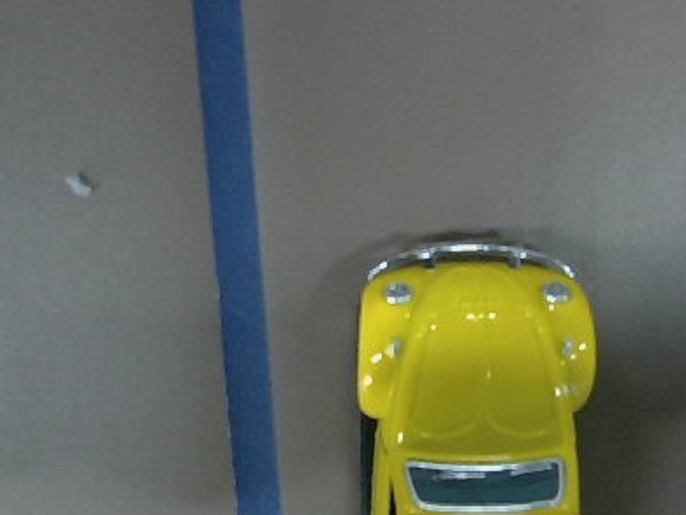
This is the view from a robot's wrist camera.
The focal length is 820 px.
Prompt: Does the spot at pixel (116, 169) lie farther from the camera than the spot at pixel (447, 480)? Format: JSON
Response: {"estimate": true}

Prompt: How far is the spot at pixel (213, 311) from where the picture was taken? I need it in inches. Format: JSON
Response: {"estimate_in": 7.1}

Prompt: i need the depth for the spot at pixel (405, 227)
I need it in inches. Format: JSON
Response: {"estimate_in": 6.9}

